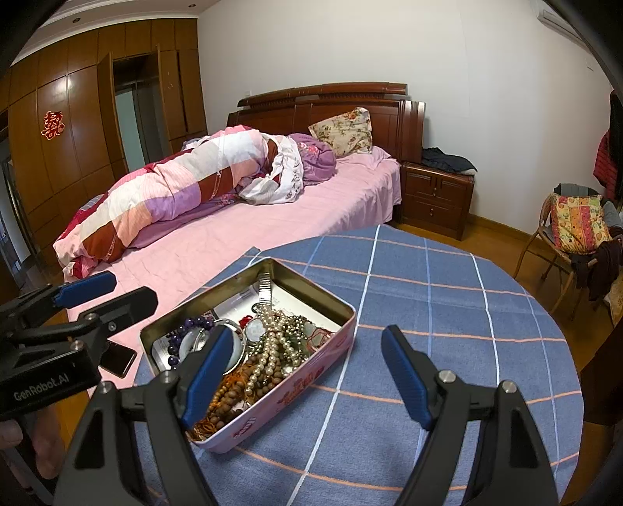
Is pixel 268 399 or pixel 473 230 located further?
pixel 473 230

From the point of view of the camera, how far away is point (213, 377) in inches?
3.34

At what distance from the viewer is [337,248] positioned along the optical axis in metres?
0.387

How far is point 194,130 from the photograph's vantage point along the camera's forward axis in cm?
252.4

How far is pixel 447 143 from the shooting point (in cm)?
143.9

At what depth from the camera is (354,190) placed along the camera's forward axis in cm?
106.9

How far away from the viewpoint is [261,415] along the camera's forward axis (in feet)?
0.560

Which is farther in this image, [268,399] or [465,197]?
[465,197]

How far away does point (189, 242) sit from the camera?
0.754 meters

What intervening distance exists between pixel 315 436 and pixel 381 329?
14.3 cm

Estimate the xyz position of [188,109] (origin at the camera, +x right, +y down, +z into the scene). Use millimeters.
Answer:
(-1464, -1998, 2301)

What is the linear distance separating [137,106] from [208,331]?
3716mm

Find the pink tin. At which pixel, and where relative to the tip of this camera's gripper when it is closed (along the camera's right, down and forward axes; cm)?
[296, 385], offset (-0.7, 7.0, 6.5)

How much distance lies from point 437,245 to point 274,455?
39.5cm

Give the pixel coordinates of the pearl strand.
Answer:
(273,343)

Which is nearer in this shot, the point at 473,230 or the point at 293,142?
the point at 293,142

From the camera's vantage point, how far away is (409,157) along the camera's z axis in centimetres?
146.6

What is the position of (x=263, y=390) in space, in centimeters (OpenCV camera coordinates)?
(-3.6, 11.2, 19.2)

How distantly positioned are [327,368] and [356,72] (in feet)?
7.048

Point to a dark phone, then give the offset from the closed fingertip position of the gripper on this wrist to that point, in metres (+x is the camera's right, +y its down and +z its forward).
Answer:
(119, 358), offset (-0.415, 0.172, 0.259)
